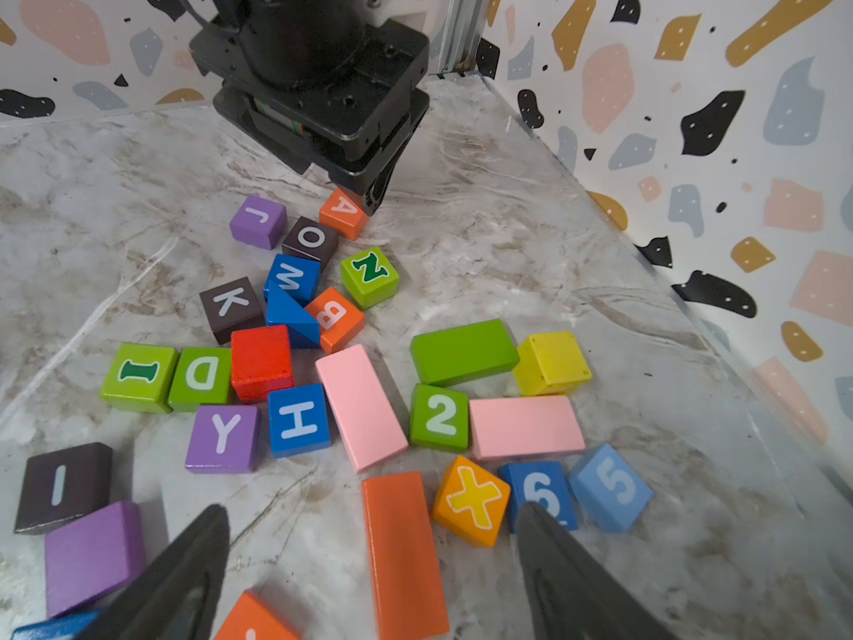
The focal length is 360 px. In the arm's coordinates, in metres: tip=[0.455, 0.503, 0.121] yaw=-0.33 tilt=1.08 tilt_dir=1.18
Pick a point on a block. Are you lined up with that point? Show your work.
Block: at (411, 614)
Spot straight below the gripper: (353, 552)
Offset right in the picture ≈ 0.024 m
Offset up in the picture ≈ -0.021 m
Picture right, in the arm's axes = (cos(yaw), sin(yaw)) = (cos(-0.33), sin(-0.33)) = (0.946, -0.324)
Picture up, in the arm's axes = (-sin(yaw), cos(yaw)) = (0.324, 0.946)
Move = offset right × picture right + offset up × picture up = 0.024 × (0.946, -0.324) + (-0.021) × (0.324, 0.946) = (0.016, -0.028) m
Target = tip + move = (0.455, 0.503) + (0.016, -0.028) = (0.471, 0.475) m
Distance to move = √(0.016² + (-0.028)²) = 0.032 m
Lined up (within 0.02 m)? 0.032 ≥ 0.02, so no
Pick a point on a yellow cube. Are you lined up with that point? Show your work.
Yellow cube: at (554, 369)
Spot straight below the gripper: (353, 552)
Offset right in the picture ≈ 0.105 m
Offset up in the picture ≈ 0.080 m
Picture right, in the arm's axes = (cos(yaw), sin(yaw)) = (cos(-0.33), sin(-0.33)) = (0.946, -0.324)
Picture up, in the arm's axes = (-sin(yaw), cos(yaw)) = (0.324, 0.946)
Move = offset right × picture right + offset up × picture up = 0.105 × (0.946, -0.324) + 0.080 × (0.324, 0.946) = (0.125, 0.042) m
Target = tip + move = (0.455, 0.503) + (0.125, 0.042) = (0.580, 0.545) m
Distance to move = √(0.125² + 0.042²) = 0.132 m
Lined up (within 0.02 m)? 0.132 ≥ 0.02, so no
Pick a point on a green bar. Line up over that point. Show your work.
Green bar: at (472, 352)
Spot straight below the gripper: (353, 552)
Offset right in the picture ≈ 0.066 m
Offset up in the picture ≈ 0.095 m
Picture right, in the arm's axes = (cos(yaw), sin(yaw)) = (cos(-0.33), sin(-0.33)) = (0.946, -0.324)
Picture up, in the arm's axes = (-sin(yaw), cos(yaw)) = (0.324, 0.946)
Move = offset right × picture right + offset up × picture up = 0.066 × (0.946, -0.324) + 0.095 × (0.324, 0.946) = (0.093, 0.068) m
Target = tip + move = (0.455, 0.503) + (0.093, 0.068) = (0.548, 0.571) m
Distance to move = √(0.093² + 0.068²) = 0.115 m
Lined up before the move (within 0.02 m)? 0.115 ≥ 0.02, so no
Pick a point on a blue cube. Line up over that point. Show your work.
Blue cube: at (614, 494)
Spot straight below the gripper: (353, 552)
Offset right in the picture ≈ 0.130 m
Offset up in the picture ≈ 0.024 m
Picture right, in the arm's axes = (cos(yaw), sin(yaw)) = (cos(-0.33), sin(-0.33)) = (0.946, -0.324)
Picture up, in the arm's axes = (-sin(yaw), cos(yaw)) = (0.324, 0.946)
Move = offset right × picture right + offset up × picture up = 0.130 × (0.946, -0.324) + 0.024 × (0.324, 0.946) = (0.131, -0.019) m
Target = tip + move = (0.455, 0.503) + (0.131, -0.019) = (0.586, 0.484) m
Distance to move = √(0.131² + (-0.019)²) = 0.132 m
Lined up before the move (within 0.02 m)? 0.132 ≥ 0.02, so no
